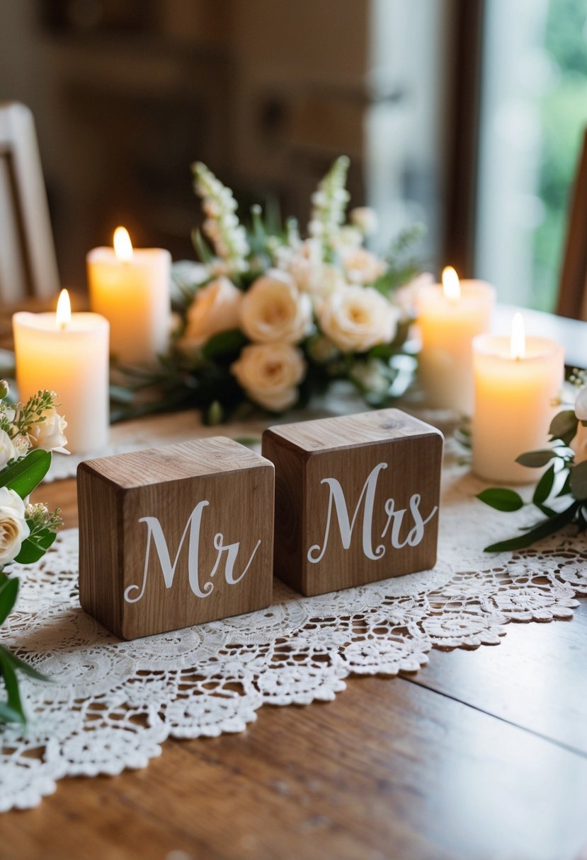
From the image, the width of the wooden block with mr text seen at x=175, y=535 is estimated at 4.2 inches.
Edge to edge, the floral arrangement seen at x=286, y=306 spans 9.9 inches.
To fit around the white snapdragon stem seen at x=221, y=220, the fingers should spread 1.1 inches.
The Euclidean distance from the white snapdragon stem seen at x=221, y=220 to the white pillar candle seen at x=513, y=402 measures 11.6 inches.
